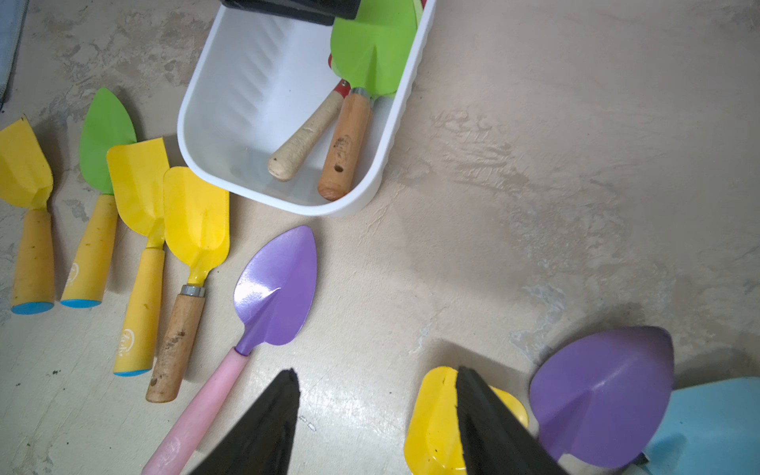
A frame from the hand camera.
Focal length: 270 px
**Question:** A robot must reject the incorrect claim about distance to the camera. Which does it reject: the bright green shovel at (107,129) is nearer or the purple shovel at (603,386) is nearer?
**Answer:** The bright green shovel is nearer.

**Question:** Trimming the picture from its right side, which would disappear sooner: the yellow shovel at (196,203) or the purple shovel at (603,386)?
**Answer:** The purple shovel.

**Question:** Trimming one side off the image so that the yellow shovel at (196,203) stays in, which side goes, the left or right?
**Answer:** Right.

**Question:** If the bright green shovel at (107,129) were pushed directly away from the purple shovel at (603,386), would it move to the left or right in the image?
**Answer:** Left.

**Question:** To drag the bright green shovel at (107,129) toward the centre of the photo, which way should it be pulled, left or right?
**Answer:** Right.

